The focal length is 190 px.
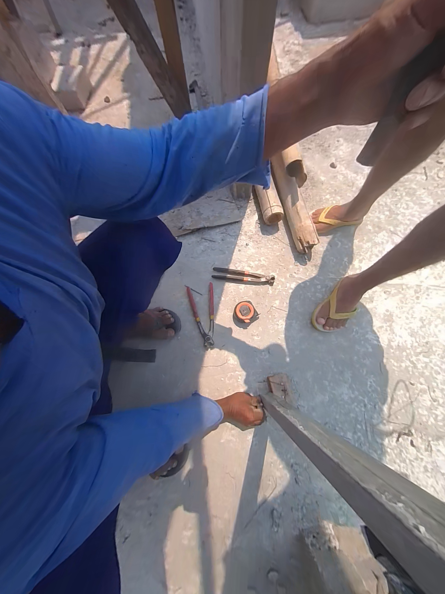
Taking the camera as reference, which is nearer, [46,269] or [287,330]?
[46,269]

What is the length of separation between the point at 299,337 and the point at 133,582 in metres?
0.776

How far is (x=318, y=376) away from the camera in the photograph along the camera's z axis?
0.568m

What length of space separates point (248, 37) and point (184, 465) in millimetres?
1264

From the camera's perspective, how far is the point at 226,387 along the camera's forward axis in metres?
0.570

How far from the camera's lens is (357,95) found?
179 millimetres

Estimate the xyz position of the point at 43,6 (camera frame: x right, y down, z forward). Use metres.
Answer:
(-0.996, -1.615, 1.053)

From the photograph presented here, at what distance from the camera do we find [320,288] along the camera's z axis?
0.655 m

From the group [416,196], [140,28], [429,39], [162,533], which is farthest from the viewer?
[416,196]

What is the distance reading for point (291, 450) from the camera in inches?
19.96

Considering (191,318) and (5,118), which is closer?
(5,118)

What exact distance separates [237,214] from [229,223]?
54mm

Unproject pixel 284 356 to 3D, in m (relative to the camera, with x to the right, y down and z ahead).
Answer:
(0.194, 0.186, 0.591)

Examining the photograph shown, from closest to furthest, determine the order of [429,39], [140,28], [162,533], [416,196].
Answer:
[429,39], [162,533], [140,28], [416,196]

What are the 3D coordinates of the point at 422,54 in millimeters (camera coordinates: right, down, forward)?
(154, -187, 146)

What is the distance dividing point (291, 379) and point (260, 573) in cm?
43.2

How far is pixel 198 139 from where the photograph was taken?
23.4 centimetres

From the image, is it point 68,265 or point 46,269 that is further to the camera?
point 68,265

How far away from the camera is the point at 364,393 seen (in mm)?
551

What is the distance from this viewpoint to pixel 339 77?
6.81 inches

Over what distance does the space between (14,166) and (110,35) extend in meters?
1.654

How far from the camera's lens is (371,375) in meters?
0.566

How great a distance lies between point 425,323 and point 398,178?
45.4cm
